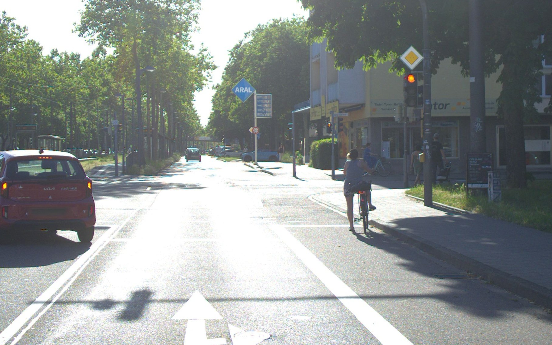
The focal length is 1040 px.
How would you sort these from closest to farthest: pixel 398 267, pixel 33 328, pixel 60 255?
pixel 33 328
pixel 398 267
pixel 60 255

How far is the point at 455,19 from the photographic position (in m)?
31.8

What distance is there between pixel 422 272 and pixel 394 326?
168 inches

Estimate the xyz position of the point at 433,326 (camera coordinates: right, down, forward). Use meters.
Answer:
(1.41, 1.36, 9.23)

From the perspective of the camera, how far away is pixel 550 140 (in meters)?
57.0

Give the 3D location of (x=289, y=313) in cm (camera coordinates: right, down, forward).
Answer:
(13, 135, 1000)

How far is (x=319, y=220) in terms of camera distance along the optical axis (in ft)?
71.2

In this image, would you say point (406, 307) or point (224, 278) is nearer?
point (406, 307)

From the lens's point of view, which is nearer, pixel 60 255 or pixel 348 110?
pixel 60 255

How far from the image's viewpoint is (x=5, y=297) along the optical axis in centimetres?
1064

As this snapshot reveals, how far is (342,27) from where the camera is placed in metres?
29.8

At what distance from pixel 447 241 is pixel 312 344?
8095 mm

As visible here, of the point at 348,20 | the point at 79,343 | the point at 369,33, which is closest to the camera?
the point at 79,343

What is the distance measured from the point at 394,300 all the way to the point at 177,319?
8.28 feet

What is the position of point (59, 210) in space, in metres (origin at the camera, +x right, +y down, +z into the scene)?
(-3.40, 0.59, 16.24)

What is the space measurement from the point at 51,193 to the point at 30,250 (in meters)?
1.18

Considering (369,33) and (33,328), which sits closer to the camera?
(33,328)

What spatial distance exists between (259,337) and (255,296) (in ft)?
7.86

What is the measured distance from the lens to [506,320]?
955 cm

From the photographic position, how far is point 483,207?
21.9m

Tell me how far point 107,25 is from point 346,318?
5403cm

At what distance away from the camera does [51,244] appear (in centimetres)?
1633

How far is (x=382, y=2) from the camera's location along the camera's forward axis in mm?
27445
